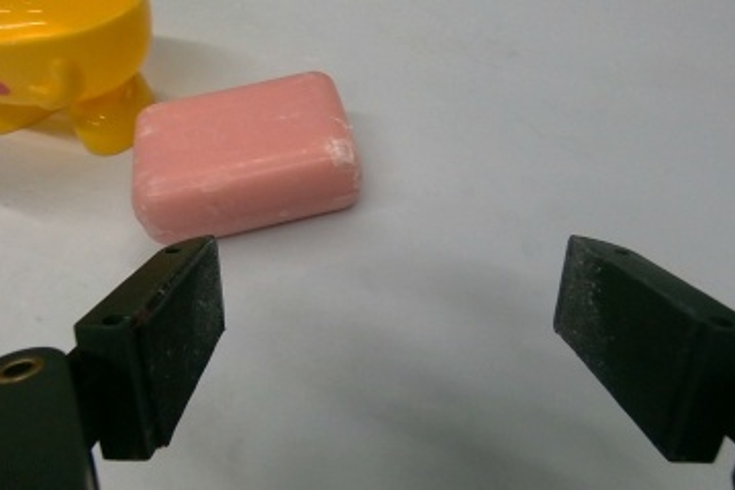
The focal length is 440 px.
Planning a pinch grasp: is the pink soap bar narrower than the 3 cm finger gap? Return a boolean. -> false
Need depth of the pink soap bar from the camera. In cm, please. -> about 14.4 cm
